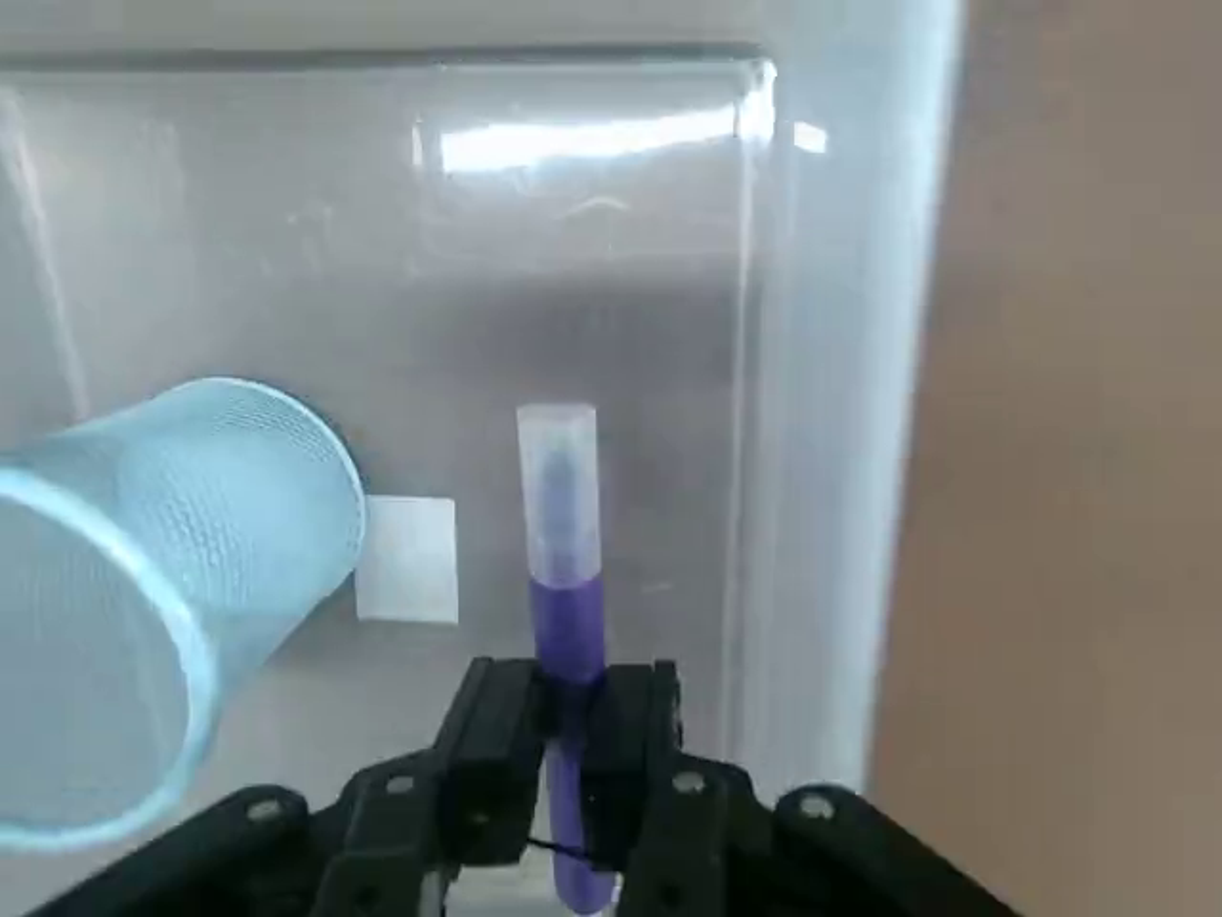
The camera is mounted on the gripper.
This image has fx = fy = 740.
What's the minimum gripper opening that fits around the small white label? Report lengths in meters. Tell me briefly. Probably around 0.031 m.
